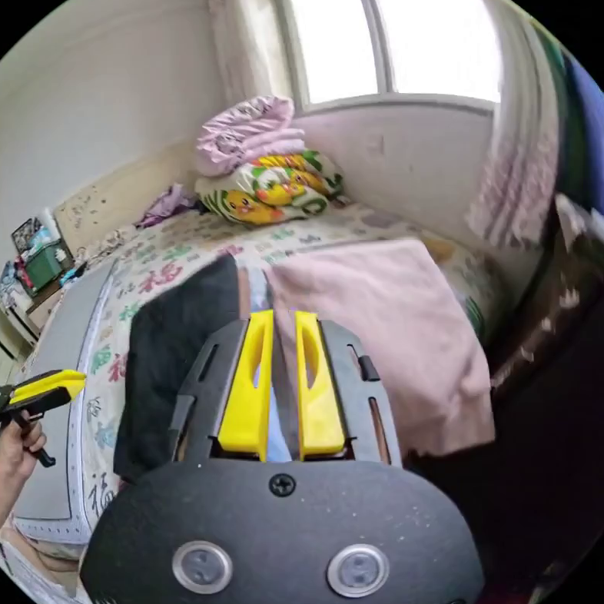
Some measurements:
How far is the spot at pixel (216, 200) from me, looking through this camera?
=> 0.982 m from the camera.
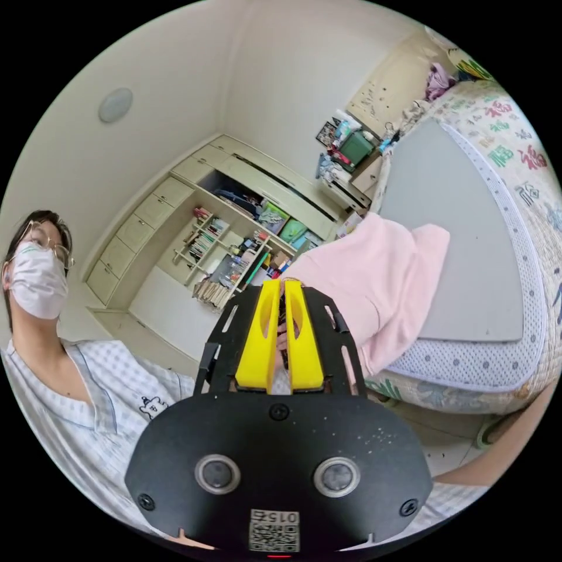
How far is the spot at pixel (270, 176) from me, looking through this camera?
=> 2.289 m from the camera.
